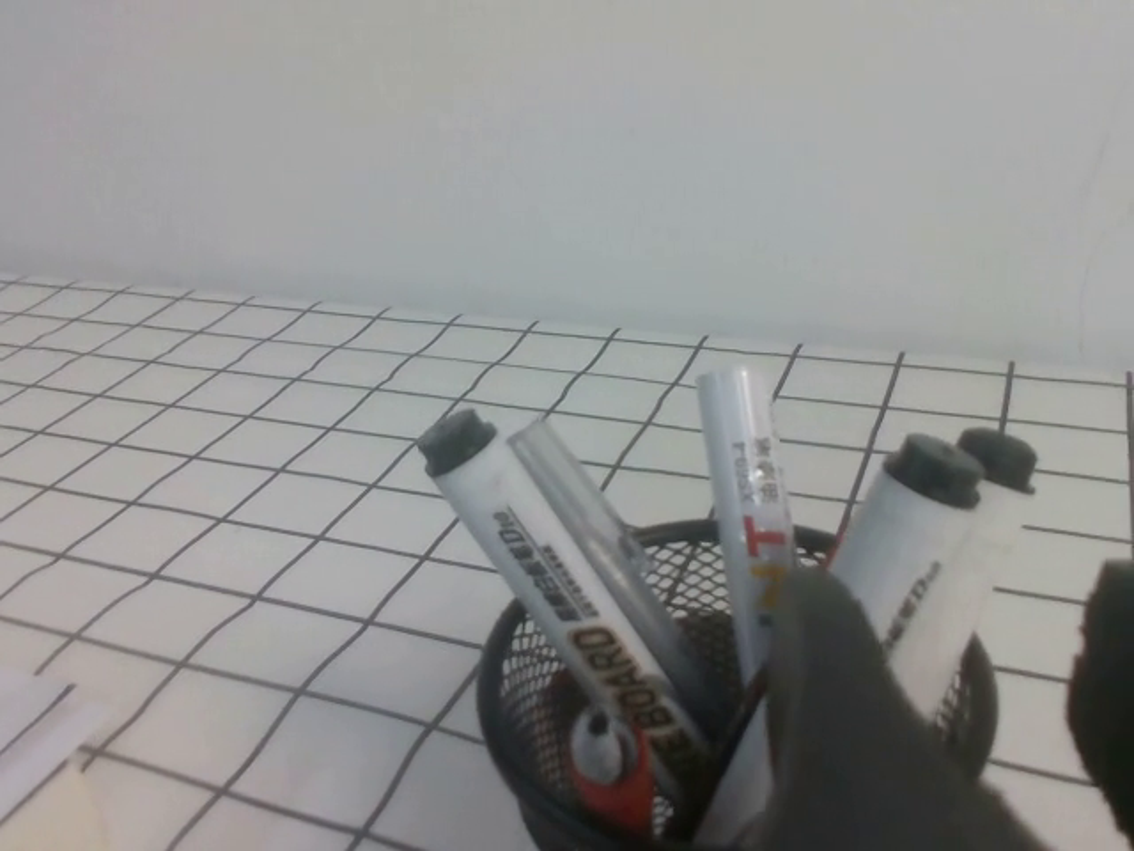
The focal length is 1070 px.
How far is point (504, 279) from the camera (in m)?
0.591
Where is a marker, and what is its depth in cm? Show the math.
Pixel: (473, 468)
Endpoints: (440, 420), (698, 782)
Apparent size = sqrt((698 - 440)**2 + (782 - 420)**2) = 445 px
Actual size ~ 8.8 cm
Distance = focal length * actual size / apparent size = 1070 * 8.8 / 445 = 21.2 cm
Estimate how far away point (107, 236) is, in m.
0.700
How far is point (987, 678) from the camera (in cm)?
18.6
